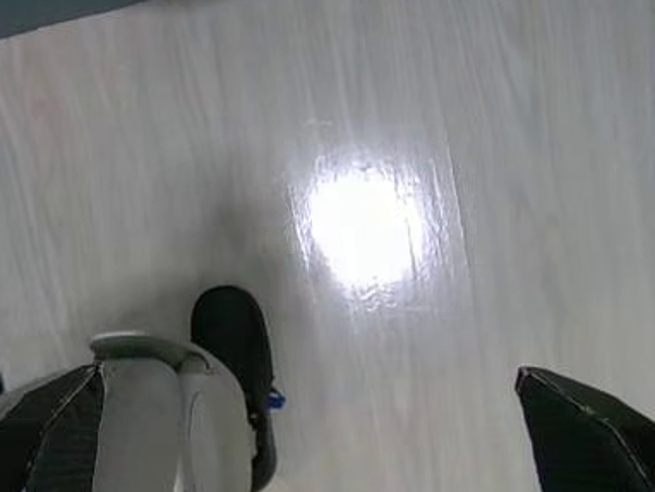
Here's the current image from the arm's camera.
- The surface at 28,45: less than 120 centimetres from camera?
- yes
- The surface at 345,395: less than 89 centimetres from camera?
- yes
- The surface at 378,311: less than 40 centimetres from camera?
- no
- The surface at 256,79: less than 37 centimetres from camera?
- no
